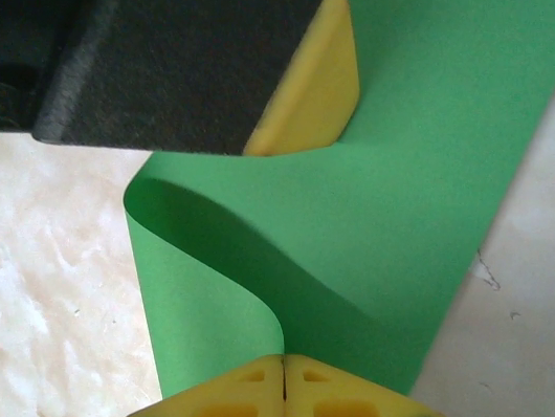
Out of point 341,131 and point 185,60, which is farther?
point 341,131

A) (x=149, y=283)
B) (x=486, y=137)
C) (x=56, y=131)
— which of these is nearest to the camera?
(x=56, y=131)

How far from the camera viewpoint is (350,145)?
0.362 ft

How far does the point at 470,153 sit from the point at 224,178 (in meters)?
0.067

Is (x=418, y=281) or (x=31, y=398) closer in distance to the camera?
(x=418, y=281)

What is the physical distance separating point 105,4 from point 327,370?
0.242ft

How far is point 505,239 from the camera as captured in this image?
0.310 feet

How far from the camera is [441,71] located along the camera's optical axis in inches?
4.10

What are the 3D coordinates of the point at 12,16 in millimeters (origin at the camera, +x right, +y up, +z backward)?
(-41, 29, -63)

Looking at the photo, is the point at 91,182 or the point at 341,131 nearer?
the point at 341,131

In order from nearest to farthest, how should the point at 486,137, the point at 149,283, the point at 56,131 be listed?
the point at 56,131
the point at 486,137
the point at 149,283

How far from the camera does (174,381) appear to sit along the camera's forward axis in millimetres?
118

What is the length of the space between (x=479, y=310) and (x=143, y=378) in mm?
98

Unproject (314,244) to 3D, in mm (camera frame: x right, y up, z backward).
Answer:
(10, -10, -111)

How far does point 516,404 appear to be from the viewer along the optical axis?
0.089 metres

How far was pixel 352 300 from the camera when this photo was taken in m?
0.105

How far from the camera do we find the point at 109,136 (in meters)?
0.068

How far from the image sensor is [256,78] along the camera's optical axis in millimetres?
74

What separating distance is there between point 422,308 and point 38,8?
0.097 m

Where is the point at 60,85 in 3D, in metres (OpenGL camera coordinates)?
(-0.034, 0.019, -0.065)

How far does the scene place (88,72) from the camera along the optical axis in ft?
0.206

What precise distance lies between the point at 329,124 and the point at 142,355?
0.296 ft

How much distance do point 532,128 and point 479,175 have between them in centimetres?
1.6
